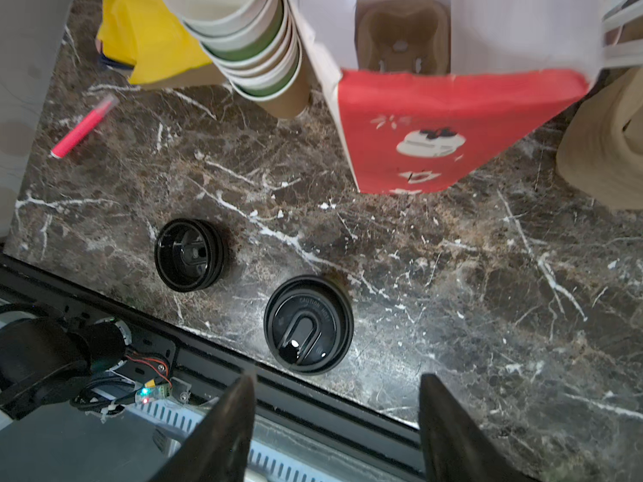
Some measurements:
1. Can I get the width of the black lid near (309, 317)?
approximately 0.084 meters
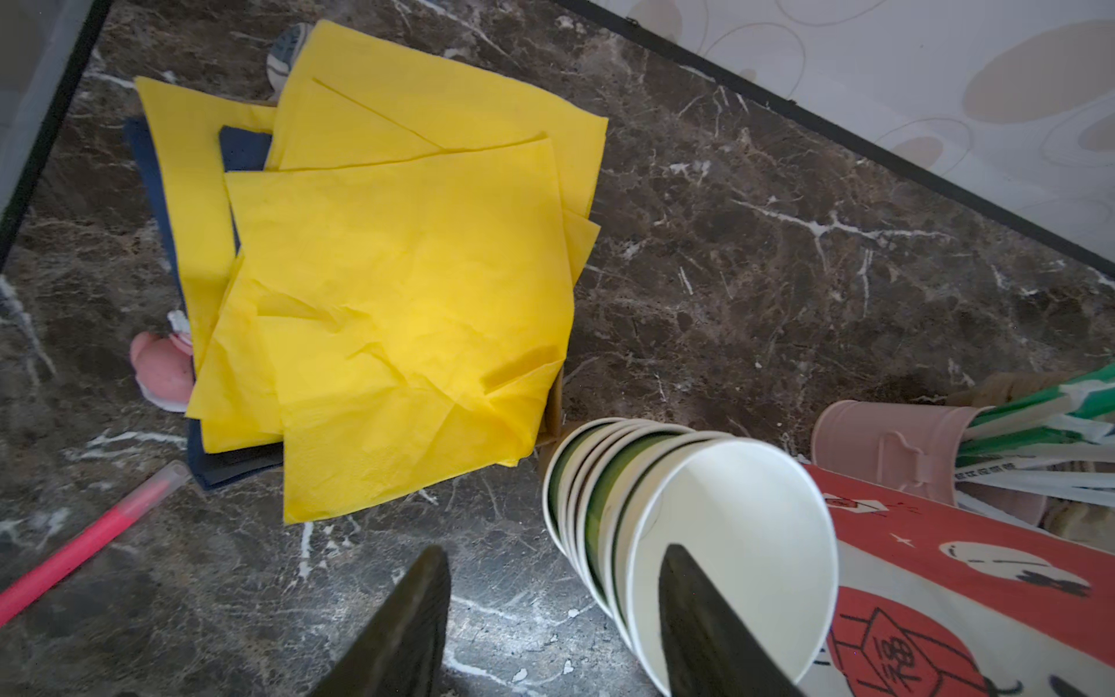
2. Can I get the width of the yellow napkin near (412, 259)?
approximately 0.192 meters
